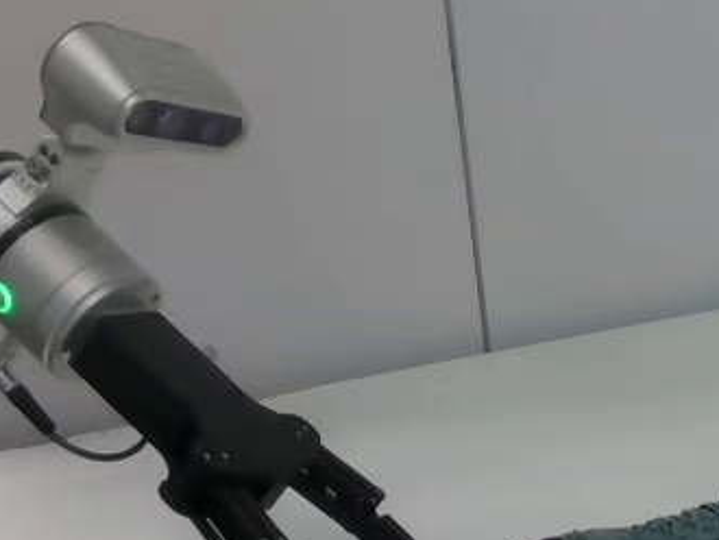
In the real scene, the surface at (x=129, y=327) and the surface at (x=303, y=20) are separated by 356 mm, point to point.
In this photo, of the surface at (x=223, y=1) and the surface at (x=129, y=327), the one closer to the camera is the surface at (x=129, y=327).
From the surface at (x=397, y=62) to the surface at (x=691, y=68) it is 220 mm.
The distance separating the surface at (x=587, y=35) and the surface at (x=704, y=338) is roughly 224 mm.
From the viewpoint of this photo, the surface at (x=303, y=20) is 857 mm away.
The distance between the lens and the surface at (x=691, y=68) is 936 mm.
